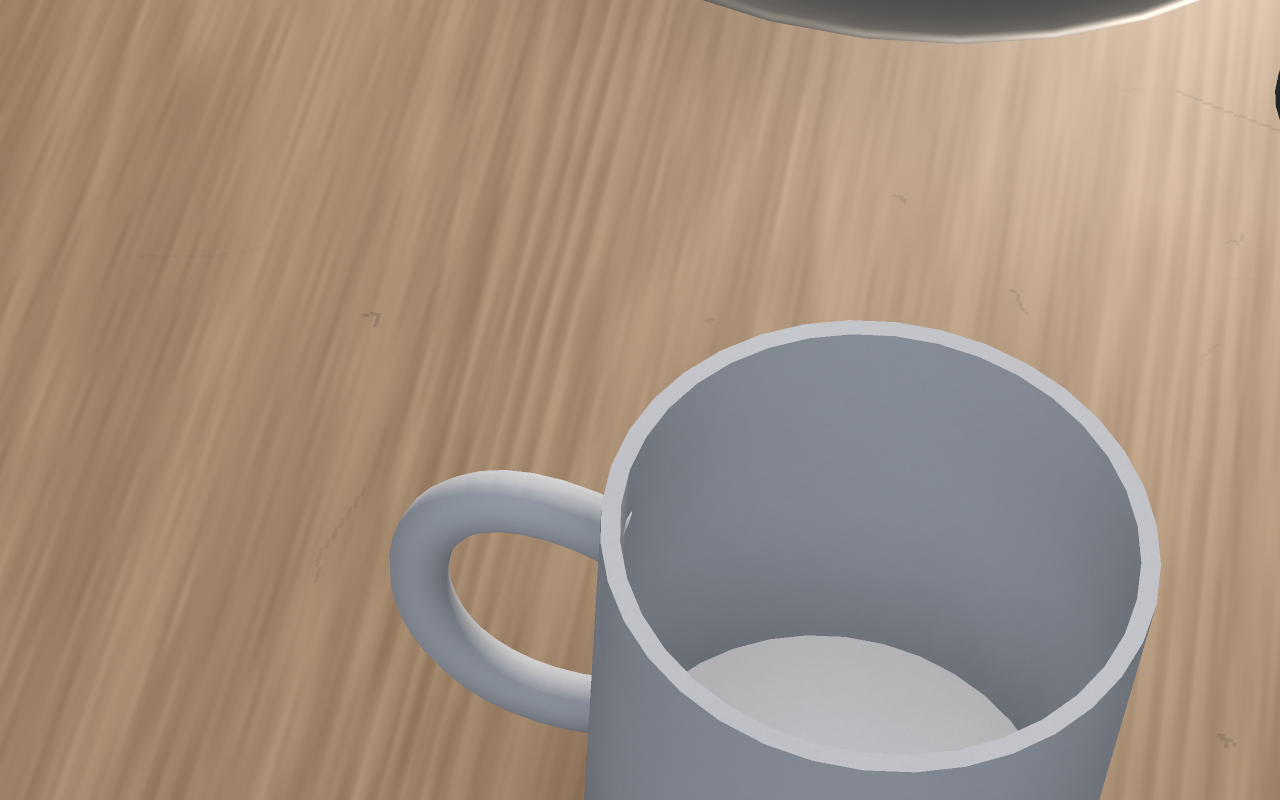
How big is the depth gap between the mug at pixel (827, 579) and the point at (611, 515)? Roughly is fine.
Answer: Roughly 77 millimeters farther from the camera.
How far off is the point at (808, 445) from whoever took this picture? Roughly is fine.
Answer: Around 537 millimeters.
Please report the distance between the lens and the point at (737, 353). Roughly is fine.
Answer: Its depth is about 512 millimeters.
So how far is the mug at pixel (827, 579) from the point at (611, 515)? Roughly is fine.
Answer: Roughly 87 millimeters in a straight line.
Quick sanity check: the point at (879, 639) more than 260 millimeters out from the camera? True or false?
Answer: True.
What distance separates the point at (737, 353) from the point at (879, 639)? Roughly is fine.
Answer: About 89 millimeters, straight-line.
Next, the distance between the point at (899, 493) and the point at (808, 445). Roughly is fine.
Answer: roughly 20 millimeters
